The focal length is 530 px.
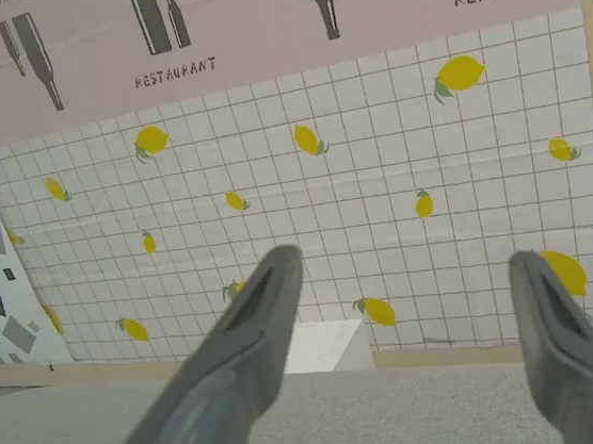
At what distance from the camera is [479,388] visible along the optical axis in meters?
0.394

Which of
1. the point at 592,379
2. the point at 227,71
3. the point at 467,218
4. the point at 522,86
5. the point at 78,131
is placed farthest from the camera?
the point at 78,131

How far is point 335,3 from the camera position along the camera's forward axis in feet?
2.720

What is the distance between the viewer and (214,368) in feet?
0.260

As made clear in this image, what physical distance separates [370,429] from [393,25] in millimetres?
632

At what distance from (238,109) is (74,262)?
0.579 m

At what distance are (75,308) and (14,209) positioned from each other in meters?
0.263

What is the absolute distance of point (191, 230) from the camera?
1108 mm

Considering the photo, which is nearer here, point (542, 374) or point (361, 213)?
point (542, 374)

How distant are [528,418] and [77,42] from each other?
1.022 m

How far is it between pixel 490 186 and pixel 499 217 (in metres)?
0.056

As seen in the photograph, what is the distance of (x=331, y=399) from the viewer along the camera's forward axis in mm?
437

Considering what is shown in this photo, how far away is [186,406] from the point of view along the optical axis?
0.073m

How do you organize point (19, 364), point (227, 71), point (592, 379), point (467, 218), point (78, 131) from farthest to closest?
1. point (19, 364)
2. point (78, 131)
3. point (227, 71)
4. point (467, 218)
5. point (592, 379)

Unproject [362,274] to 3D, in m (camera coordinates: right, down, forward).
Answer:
(0.125, 0.098, 0.981)

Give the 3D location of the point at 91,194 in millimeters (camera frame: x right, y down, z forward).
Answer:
(-419, -58, 1177)

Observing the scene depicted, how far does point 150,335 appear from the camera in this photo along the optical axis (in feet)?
4.172

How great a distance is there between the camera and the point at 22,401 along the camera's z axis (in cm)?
64.3

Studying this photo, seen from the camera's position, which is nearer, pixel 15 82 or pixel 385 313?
pixel 385 313

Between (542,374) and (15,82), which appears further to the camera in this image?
(15,82)

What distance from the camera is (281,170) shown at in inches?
38.35

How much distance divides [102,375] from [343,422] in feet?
3.686

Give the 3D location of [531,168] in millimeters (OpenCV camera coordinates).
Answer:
(371, -84, 783)
